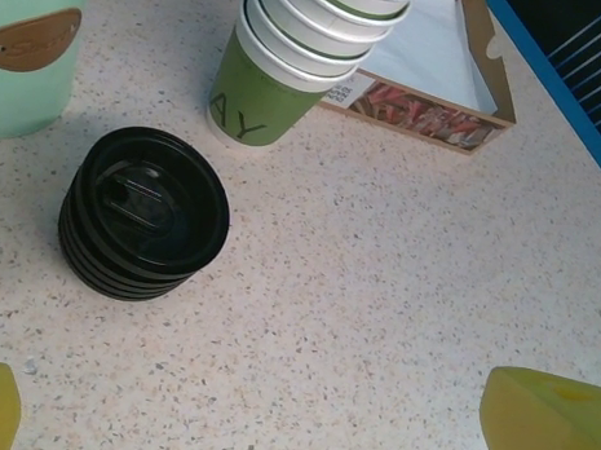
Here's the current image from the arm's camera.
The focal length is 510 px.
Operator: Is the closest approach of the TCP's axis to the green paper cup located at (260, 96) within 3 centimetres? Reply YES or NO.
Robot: YES
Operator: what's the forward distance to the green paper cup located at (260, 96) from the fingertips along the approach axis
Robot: around 26 centimetres
